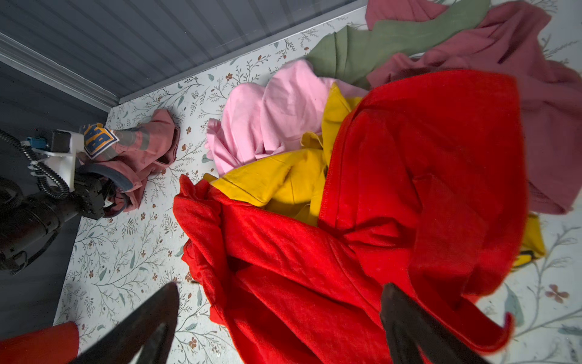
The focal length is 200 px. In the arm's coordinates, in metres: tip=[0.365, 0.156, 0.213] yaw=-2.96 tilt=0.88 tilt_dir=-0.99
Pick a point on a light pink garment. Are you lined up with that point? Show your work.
Light pink garment: at (267, 115)
Going straight down, the gripper lands at: (332, 270)
Offset right in the picture ≈ -0.069 m
Offset up in the picture ≈ 0.182 m
Picture right, in the arm's axes = (cos(yaw), sin(yaw)) = (cos(-2.96), sin(-2.96)) = (-0.984, -0.181)
Picture up, in the arm's axes = (-sin(yaw), cos(yaw)) = (0.181, -0.984)
Move = offset right · picture right + offset up · picture up = -0.069 · (-0.984, -0.181) + 0.182 · (0.181, -0.984) = (0.101, -0.167) m
Target = tip + move = (0.365, 0.156) + (0.101, -0.167) = (0.466, -0.011) m
Length of the move = √(0.101² + (-0.167)²) = 0.195 m
Lined up (within 0.02 m)? 0.195 ≥ 0.02, so no
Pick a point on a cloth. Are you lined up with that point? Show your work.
Cloth: at (500, 47)
Going straight down, the gripper lands at: (332, 270)
Offset right in the picture ≈ 0.183 m
Offset up in the picture ≈ 0.198 m
Picture right, in the arm's axes = (cos(yaw), sin(yaw)) = (cos(-2.96), sin(-2.96)) = (-0.984, -0.181)
Picture up, in the arm's axes = (-sin(yaw), cos(yaw)) = (0.181, -0.984)
Move = offset right · picture right + offset up · picture up = 0.183 · (-0.984, -0.181) + 0.198 · (0.181, -0.984) = (-0.144, -0.228) m
Target = tip + move = (0.365, 0.156) + (-0.144, -0.228) = (0.221, -0.072) m
Length of the move = √((-0.144)² + (-0.228)²) = 0.270 m
Lined up (within 0.02 m)? 0.270 ≥ 0.02, so no
